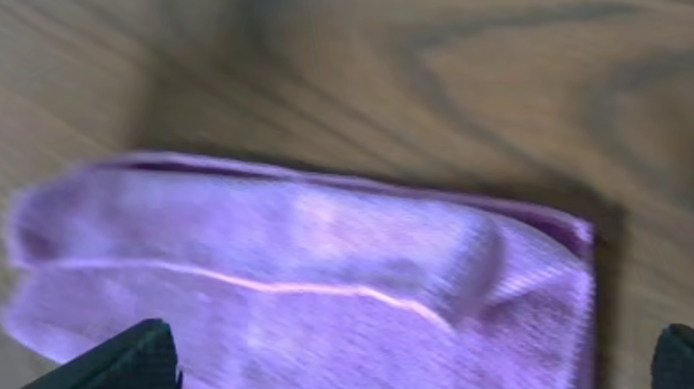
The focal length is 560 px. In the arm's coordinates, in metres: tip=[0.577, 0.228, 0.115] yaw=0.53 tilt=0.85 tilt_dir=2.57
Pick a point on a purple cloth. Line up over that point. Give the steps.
Purple cloth: pixel (376, 305)
Spot straight below the gripper: (557, 354)
Offset right in the image ≈ -0.075 m
Offset up in the image ≈ 0.017 m
Image right, in the arm's axes = (cos(yaw), sin(yaw)) = (cos(0.53), sin(0.53)) = (0.863, 0.506)
Image up, in the arm's axes = (-sin(yaw), cos(yaw)) = (-0.506, 0.863)
Move = offset right × image right + offset up × image up = -0.075 × (0.863, 0.506) + 0.017 × (-0.506, 0.863) = (-0.073, -0.023) m
New position = tip + move = (0.577, 0.228) + (-0.073, -0.023) = (0.504, 0.205) m
Length of the move = √((-0.073)² + (-0.023)²) = 0.077 m
Lined up before moving (within 0.02 m)? 0.077 ≥ 0.02, so no
